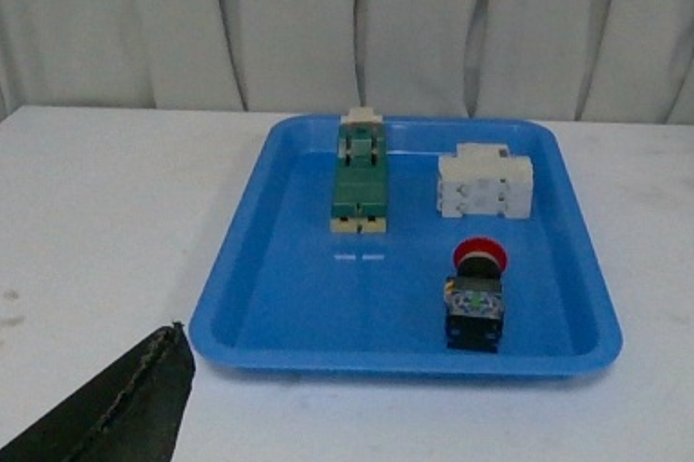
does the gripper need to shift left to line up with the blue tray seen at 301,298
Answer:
yes
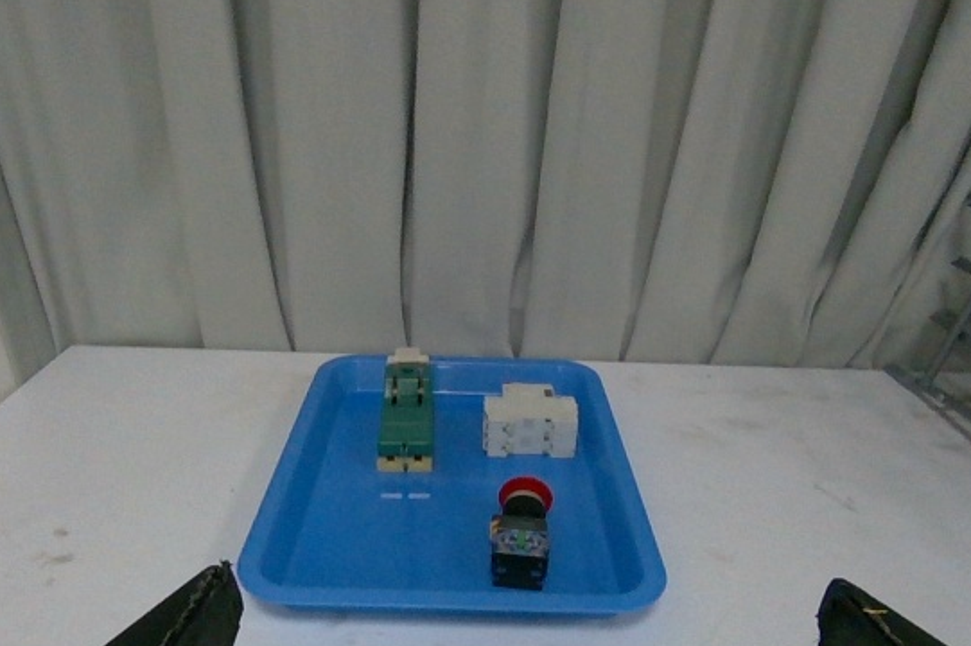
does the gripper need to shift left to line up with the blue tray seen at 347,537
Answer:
yes
